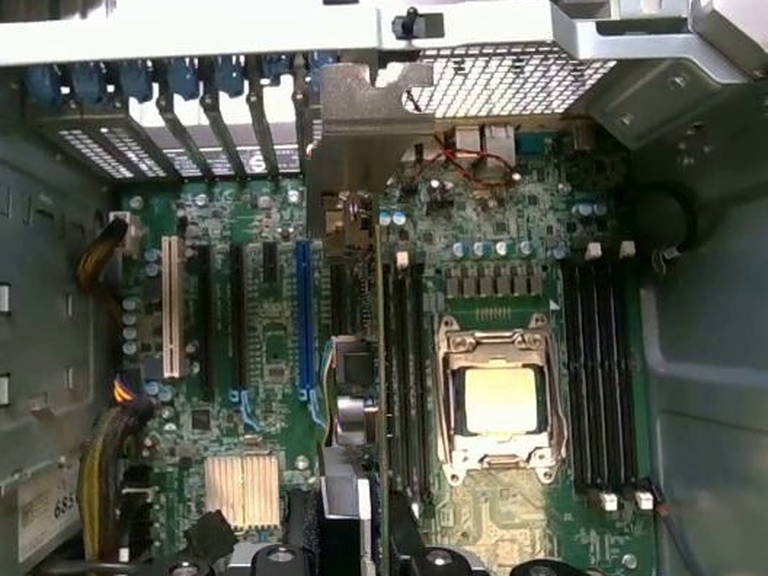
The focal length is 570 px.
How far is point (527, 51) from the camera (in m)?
0.23
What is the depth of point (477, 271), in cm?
35.6
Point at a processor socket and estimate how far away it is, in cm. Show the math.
Pixel: (501, 419)
Edge pixels: (498, 332), (502, 465)
Apparent size = √((502 - 498)² + (465 - 332)²) = 133 px
Actual size ≈ 8.0 cm
Distance = focal length × actual size / apparent size = 570 × 8.0 / 133 = 34.3 cm
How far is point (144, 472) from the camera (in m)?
0.35
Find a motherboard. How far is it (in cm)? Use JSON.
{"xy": [492, 294], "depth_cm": 35.4}
